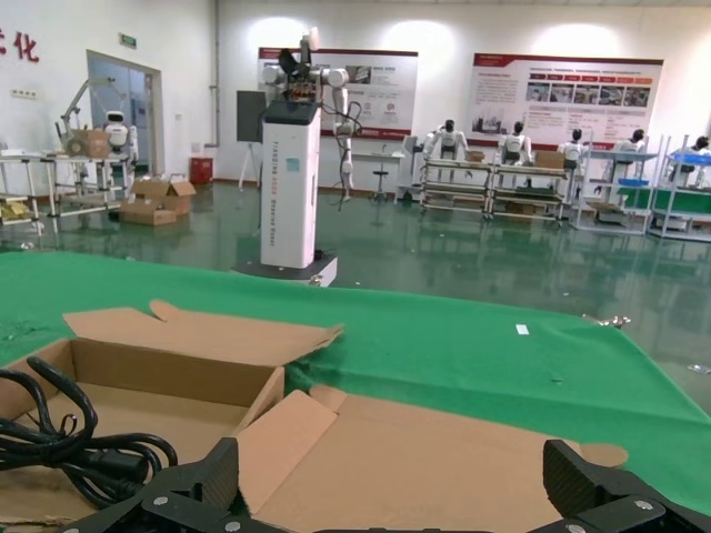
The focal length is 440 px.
Find the depth of the spot at <489, 416>.
0.47 m or so.
Please tell me the depth of the spot at <366, 171> as seen from the camera.
It's 6.71 m away.
I want to know how far the spot at <506, 118> is from the camera.
The camera is 6.21 m from the spot at <506, 118>.
Let me know the depth of the spot at <537, 182>.
Its depth is about 5.94 m.
The spot at <396, 228> further away than the spot at <531, 134>?
no
If I drew a straight line from the spot at <537, 182> to the spot at <396, 228>, how long would it be?
roughly 2.23 m
How far away from the viewer does the spot at <624, 82> sit?
5.82 m.
